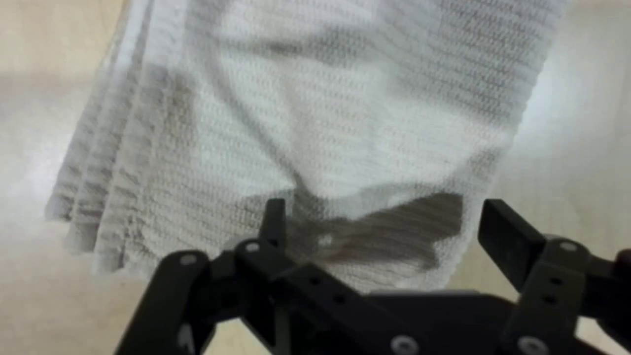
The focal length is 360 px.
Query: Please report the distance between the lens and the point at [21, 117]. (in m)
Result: Somewhere near 0.160 m.
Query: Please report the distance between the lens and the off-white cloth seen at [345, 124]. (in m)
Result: Somewhere near 0.158 m.
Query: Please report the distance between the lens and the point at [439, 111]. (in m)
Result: Somewhere near 0.170 m.
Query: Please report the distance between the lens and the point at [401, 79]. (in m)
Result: Somewhere near 0.165 m.
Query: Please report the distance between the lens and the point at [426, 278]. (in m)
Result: Somewhere near 0.181 m.
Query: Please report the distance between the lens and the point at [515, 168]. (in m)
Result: Somewhere near 0.188 m.
